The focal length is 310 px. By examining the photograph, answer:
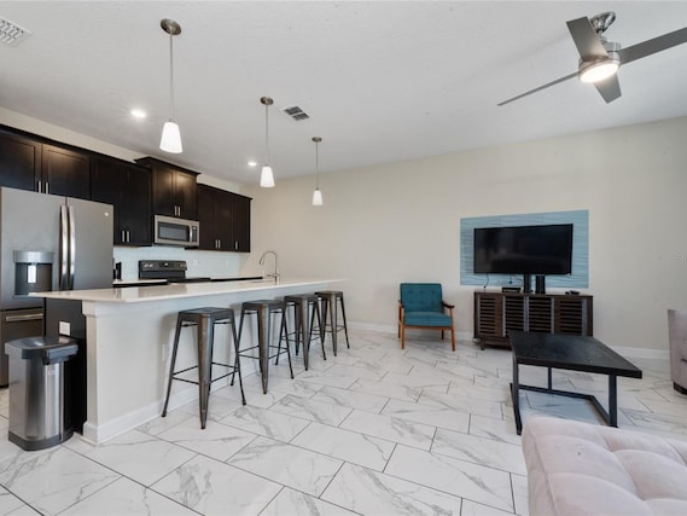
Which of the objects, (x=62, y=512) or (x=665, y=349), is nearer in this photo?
(x=62, y=512)

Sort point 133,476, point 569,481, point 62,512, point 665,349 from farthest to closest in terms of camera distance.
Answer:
point 665,349 > point 133,476 > point 62,512 > point 569,481

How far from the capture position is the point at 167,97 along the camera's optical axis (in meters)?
2.94

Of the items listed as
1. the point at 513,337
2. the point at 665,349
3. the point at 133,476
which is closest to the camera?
the point at 133,476

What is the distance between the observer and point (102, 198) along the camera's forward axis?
372 cm

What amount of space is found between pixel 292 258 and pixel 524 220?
3820 mm

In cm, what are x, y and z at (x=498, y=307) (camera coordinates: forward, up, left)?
(404, -64, -199)

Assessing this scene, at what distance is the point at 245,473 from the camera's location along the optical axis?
5.31 ft

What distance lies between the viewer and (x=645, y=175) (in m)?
3.78

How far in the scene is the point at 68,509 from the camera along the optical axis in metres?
1.34

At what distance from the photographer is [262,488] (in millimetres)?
1509

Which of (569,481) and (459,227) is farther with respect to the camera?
(459,227)

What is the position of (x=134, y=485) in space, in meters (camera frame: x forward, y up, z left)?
(1.50, -1.14, 1.05)

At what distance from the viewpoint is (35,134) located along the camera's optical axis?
3.08 m

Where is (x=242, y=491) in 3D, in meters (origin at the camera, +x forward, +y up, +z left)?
(1.49, -1.15, 0.50)

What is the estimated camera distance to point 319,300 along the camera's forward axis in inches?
148

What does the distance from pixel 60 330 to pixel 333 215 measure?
4.03 meters

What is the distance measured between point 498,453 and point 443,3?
2.77 meters

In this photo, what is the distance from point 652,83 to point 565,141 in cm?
116

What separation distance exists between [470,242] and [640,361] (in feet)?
7.53

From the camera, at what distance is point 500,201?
4385 millimetres

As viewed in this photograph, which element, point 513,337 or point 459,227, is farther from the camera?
point 459,227

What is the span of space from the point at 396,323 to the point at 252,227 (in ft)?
11.3
